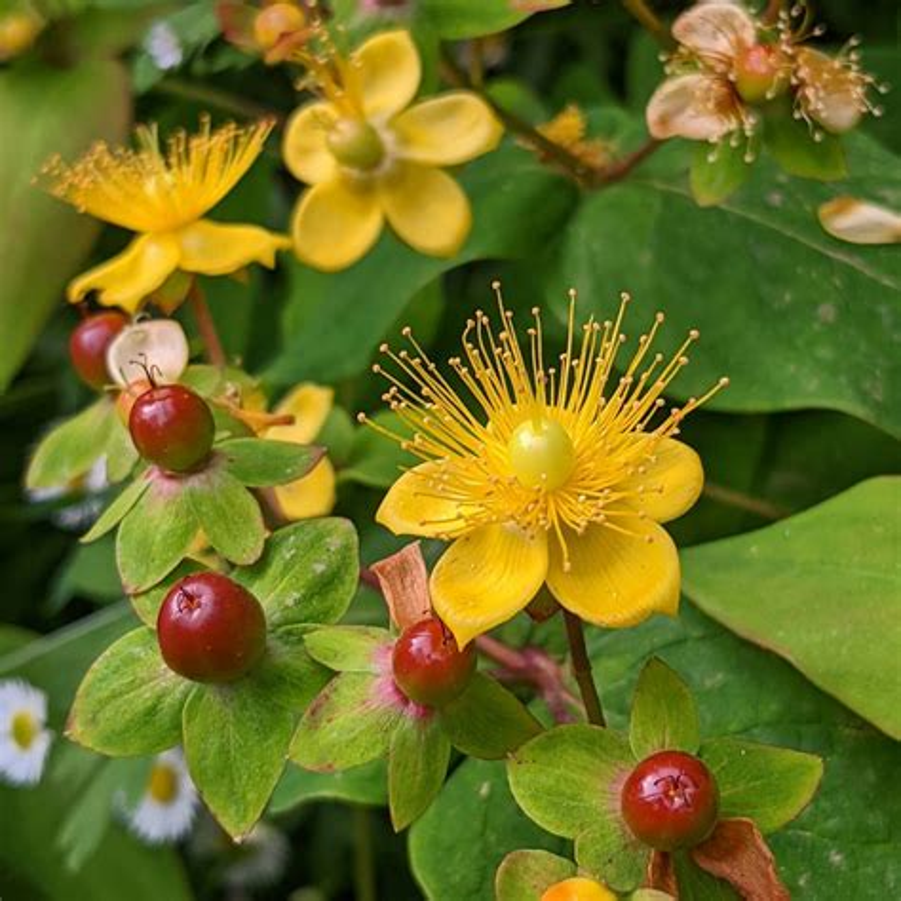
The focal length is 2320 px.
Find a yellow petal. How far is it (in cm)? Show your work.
Position in the image: (616, 573)
Opposite edges: (548, 580), (677, 567)
Size in the image = sqrt((677 - 548)^2 + (580 - 567)^2) = 130 px
Actual size ≈ 1.0 cm
Distance from the camera = focal length * actual size / size in the image = 2320 * 1.0 / 130 = 17.8 cm
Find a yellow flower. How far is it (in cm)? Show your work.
Position in the image: (546, 476)
Opposite edges: (409, 335), (668, 613)
Size in the image = sqrt((668 - 409)^2 + (613 - 335)^2) = 380 px
Actual size ≈ 3.1 cm
Distance from the camera = focal length * actual size / size in the image = 2320 * 3.1 / 380 = 18.9 cm
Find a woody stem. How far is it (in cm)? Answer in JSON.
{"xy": [584, 670], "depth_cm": 18.8}
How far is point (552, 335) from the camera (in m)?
0.251
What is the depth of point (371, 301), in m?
0.256
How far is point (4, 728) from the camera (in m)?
0.263
